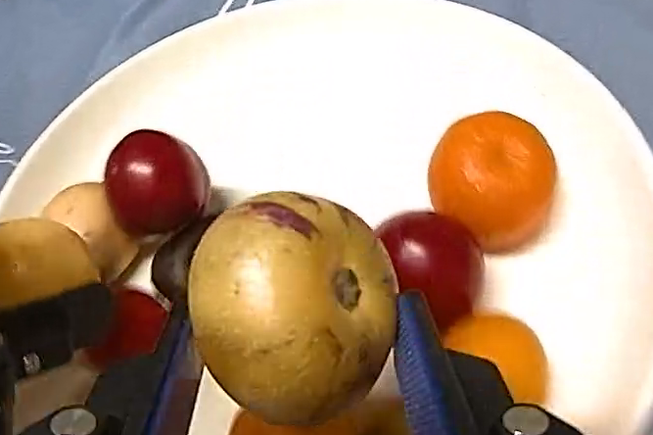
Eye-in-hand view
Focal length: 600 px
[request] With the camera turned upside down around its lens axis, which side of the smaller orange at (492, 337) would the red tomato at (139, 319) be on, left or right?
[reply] Right.
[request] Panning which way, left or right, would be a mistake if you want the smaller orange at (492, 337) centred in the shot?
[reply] Left.
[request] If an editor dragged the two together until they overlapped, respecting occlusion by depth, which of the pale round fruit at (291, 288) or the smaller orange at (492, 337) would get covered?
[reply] The smaller orange.
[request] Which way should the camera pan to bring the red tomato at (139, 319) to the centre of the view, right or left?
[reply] Left.
